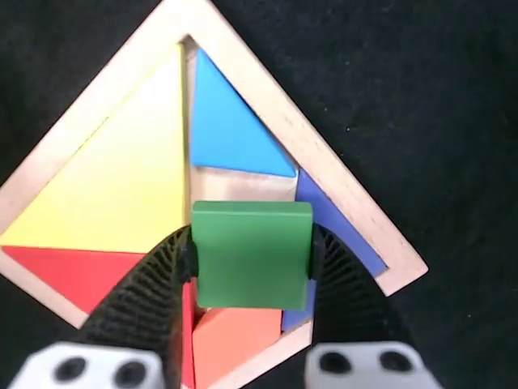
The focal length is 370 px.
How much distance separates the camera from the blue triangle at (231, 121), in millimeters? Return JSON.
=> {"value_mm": 114}
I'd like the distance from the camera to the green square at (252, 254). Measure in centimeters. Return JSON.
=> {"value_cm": 11.7}
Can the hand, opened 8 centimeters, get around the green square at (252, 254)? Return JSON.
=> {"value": true}
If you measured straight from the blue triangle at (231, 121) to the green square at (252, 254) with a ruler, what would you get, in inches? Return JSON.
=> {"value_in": 1.7}
